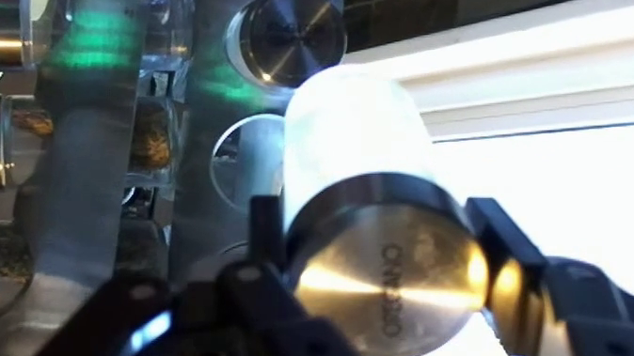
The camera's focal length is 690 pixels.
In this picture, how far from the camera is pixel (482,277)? 149 mm
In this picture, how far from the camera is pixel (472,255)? 147 mm
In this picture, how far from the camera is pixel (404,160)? 160 mm
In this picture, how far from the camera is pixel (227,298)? 118 mm
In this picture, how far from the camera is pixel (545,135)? 656 mm
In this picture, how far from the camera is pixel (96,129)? 290 mm
